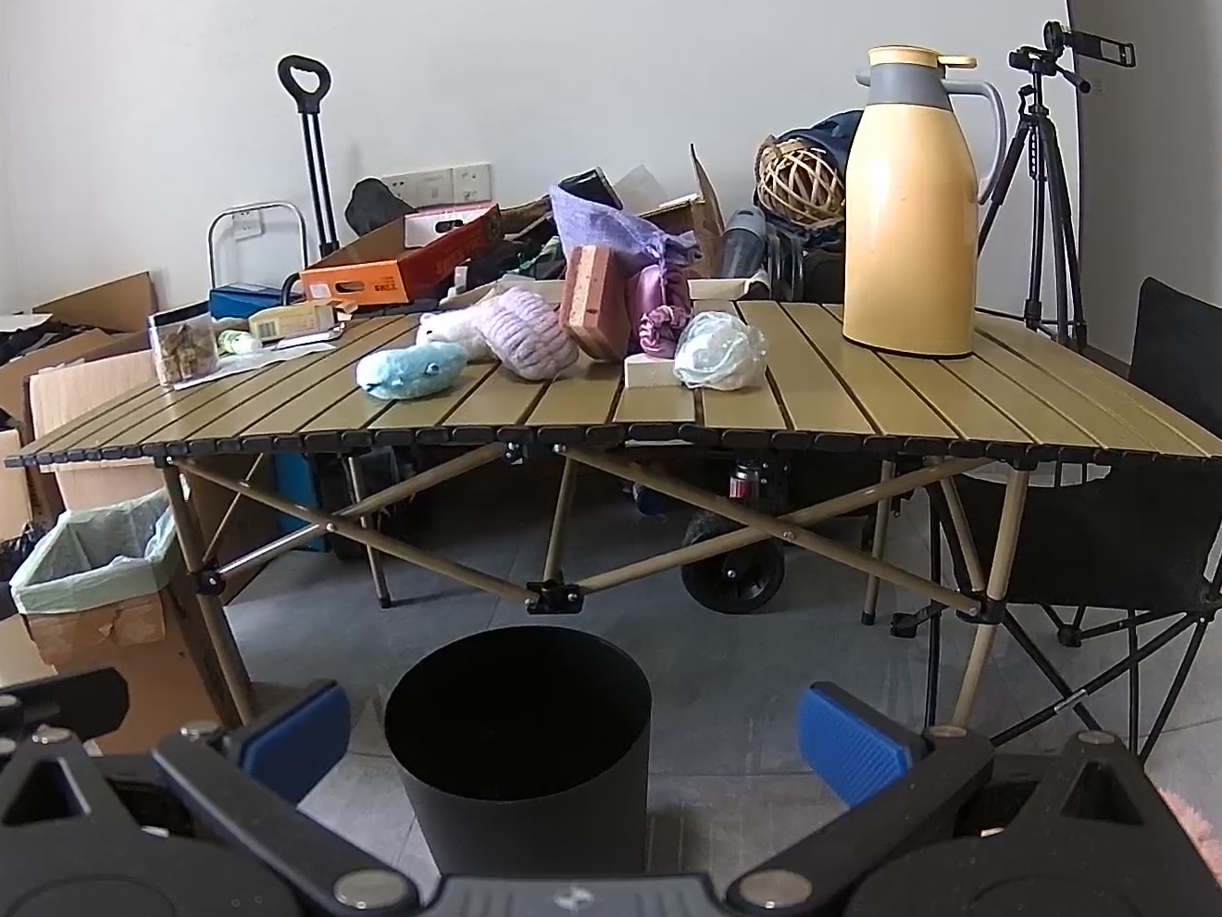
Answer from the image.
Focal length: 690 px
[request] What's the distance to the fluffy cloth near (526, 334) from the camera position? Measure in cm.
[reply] around 52.8 centimeters
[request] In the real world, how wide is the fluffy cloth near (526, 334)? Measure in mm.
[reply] around 59 millimeters
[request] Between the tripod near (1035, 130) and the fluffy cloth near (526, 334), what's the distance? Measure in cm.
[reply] around 114.5 centimeters
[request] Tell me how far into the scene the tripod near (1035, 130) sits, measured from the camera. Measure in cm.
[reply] around 92.1 centimeters
